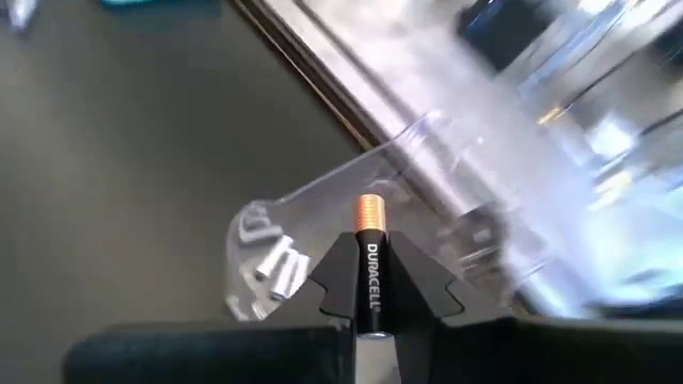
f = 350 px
[request] Can you tell if pixel 406,276 is more than 170 millimetres away from the camera?
1: No 2: Yes
[reply] 1
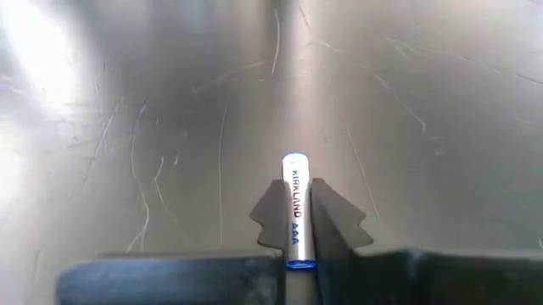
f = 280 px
[request] Can you tell if pixel 494,195 is more than 130 millimetres away from the camera?
1: No 2: Yes
[reply] 1
